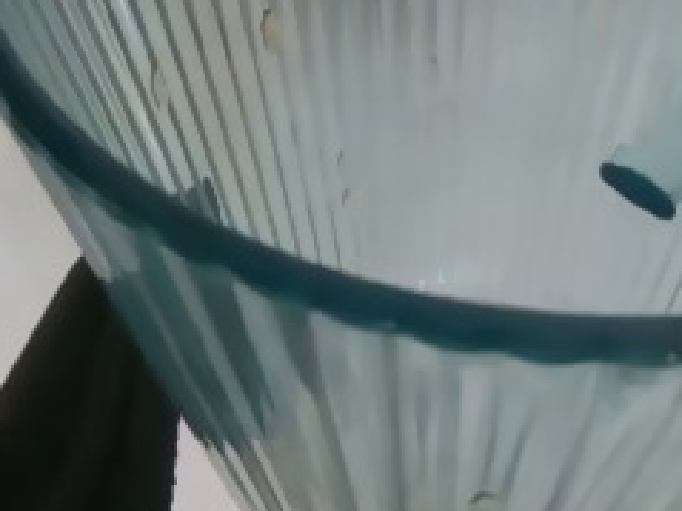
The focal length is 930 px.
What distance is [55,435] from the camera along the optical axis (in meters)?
0.087

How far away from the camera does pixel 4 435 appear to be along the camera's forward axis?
0.086m

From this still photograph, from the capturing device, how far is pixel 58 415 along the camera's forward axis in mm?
89

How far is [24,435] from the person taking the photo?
86 mm

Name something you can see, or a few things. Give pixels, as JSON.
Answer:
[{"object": "cup", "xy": [572, 209]}]
